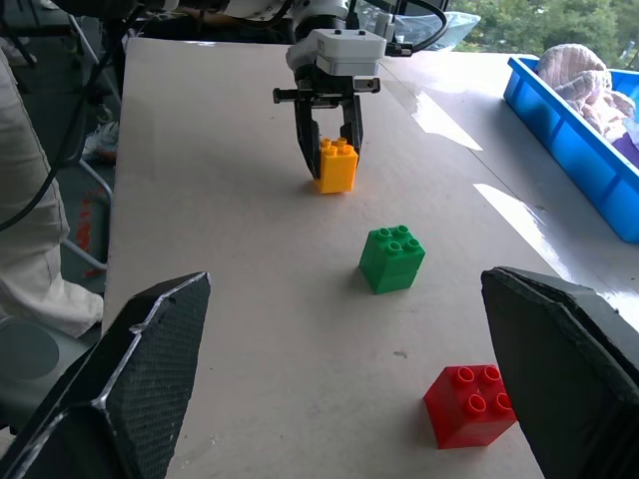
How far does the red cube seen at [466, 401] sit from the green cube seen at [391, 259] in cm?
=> 9.8
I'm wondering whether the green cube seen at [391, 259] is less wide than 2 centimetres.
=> No
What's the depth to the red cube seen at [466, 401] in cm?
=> 18.9
